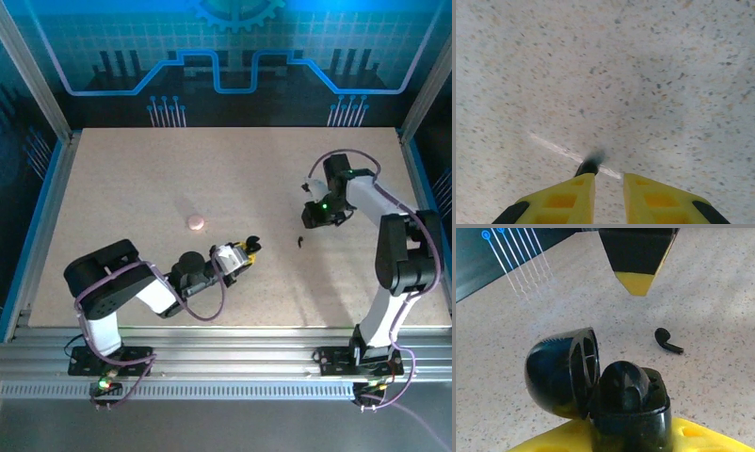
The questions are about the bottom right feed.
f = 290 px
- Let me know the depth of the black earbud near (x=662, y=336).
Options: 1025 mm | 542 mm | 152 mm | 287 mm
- 287 mm
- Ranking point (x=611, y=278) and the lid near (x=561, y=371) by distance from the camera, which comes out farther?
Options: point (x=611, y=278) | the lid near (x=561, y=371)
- point (x=611, y=278)
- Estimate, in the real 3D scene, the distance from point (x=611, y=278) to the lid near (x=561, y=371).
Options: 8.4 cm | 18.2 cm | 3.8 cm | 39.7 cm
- 39.7 cm
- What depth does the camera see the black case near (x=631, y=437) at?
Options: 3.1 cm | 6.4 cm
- 6.4 cm
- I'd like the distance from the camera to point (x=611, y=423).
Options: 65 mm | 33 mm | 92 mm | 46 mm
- 65 mm
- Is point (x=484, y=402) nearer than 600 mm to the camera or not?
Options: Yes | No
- Yes
